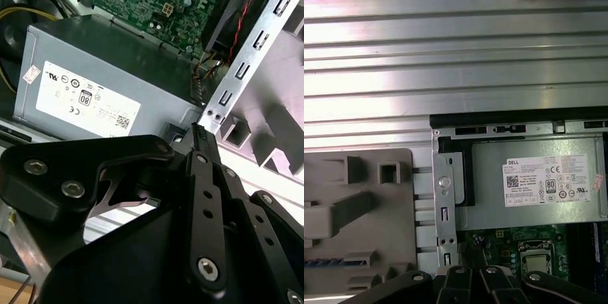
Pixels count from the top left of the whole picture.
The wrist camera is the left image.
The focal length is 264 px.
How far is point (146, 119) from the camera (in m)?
0.216
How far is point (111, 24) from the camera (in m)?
0.311
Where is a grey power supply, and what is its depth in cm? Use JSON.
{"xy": [95, 87], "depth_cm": 20.4}
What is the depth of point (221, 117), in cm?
19.8
